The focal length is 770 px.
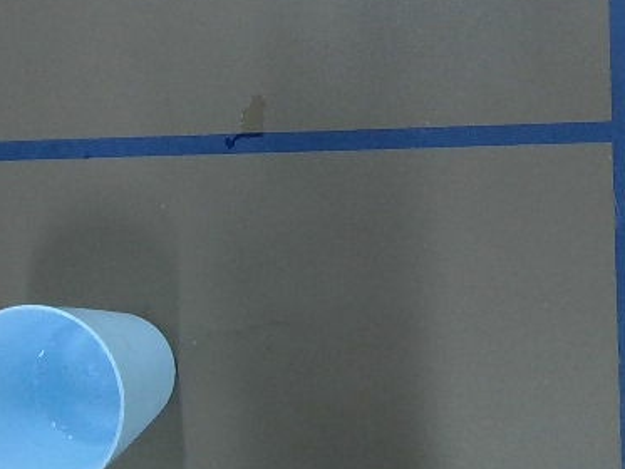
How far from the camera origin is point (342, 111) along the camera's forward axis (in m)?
0.379

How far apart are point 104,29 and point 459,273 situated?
0.217m

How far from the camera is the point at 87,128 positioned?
0.403m

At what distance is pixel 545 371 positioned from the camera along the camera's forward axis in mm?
360

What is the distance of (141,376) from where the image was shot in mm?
342

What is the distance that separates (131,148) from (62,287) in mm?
78

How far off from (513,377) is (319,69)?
17.7 cm

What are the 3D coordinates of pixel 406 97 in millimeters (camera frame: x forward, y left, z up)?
(373, -46, 67)

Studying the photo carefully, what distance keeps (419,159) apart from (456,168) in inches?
0.72

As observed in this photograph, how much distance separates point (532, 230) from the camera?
0.361 m

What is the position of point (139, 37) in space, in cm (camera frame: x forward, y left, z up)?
(39.9, 8.6, 9.9)

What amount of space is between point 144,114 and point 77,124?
0.035m

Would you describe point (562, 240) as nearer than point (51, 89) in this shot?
Yes

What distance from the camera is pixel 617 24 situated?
35.5 cm

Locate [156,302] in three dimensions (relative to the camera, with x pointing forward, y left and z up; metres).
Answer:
(0.396, 0.077, -0.034)

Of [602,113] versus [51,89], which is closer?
[602,113]

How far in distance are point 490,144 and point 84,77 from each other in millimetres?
207

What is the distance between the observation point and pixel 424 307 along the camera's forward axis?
14.60 inches

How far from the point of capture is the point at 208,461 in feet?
1.280

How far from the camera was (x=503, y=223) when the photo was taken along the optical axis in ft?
1.194

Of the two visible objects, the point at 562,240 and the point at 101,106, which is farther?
the point at 101,106
